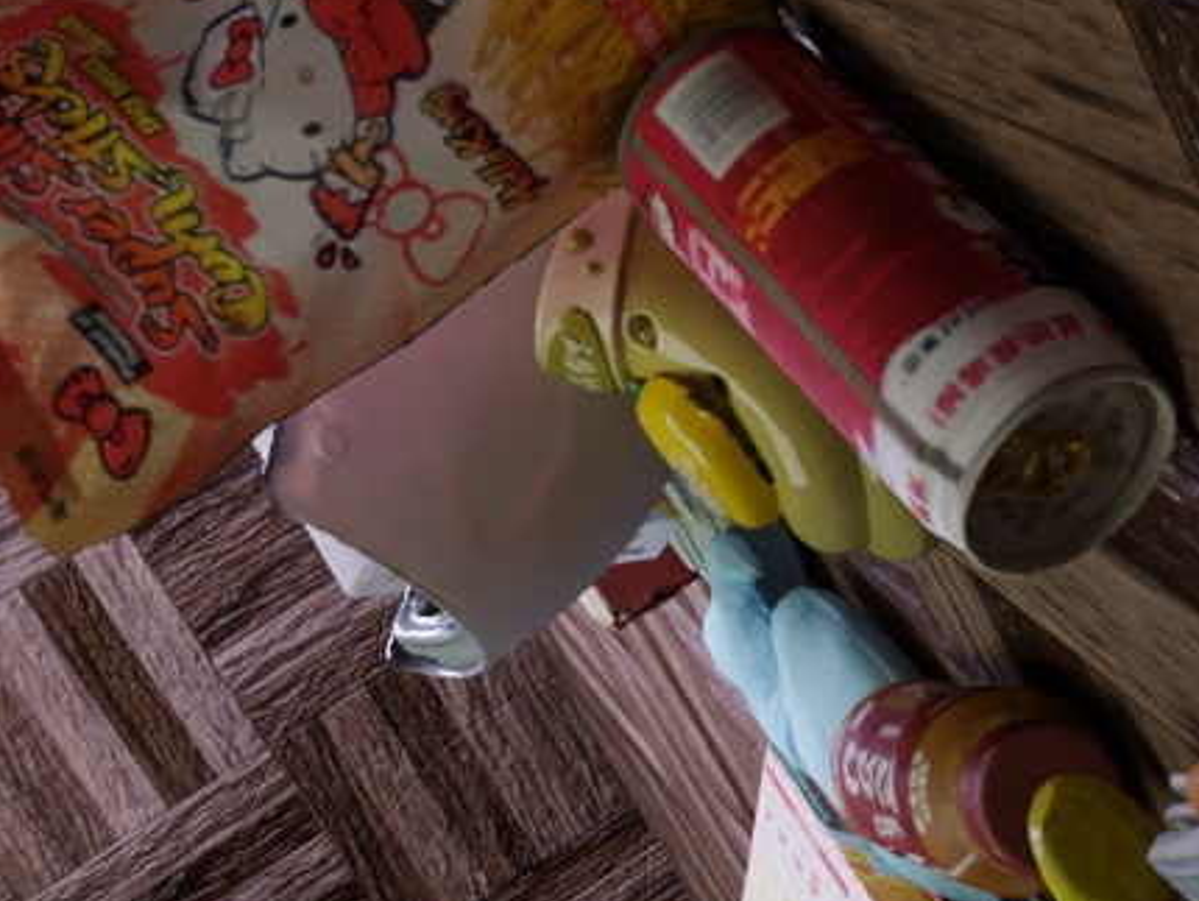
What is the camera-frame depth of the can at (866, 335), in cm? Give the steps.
Opposite edges: (661, 67), (1122, 529)
True size parallel to the image plane ≈ 13.5 cm
Size in the image = √((1122 − 661)² + (529 − 67)²) = 653 px
Focal length ≈ 2560 px
Distance = focal length × true size / size in the image = 2560 × 13.5 / 653 = 52.9 cm
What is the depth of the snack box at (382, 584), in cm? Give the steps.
Opposite edges: (253, 448), (671, 536)
True size parallel to the image plane ≈ 16.4 cm
Size in the image = √((671 − 253)² + (536 − 448)²) = 427 px
Distance = focal length × true size / size in the image = 2560 × 16.4 / 427 = 98.3 cm
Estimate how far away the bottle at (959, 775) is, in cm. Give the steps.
Opposite edges: (833, 788), (1122, 788)
True size parallel to the image plane ≈ 8.4 cm
Size in the image = 1122 − 833 = 289 px
Distance = focal length × true size / size in the image = 2560 × 8.4 / 289 = 74.4 cm
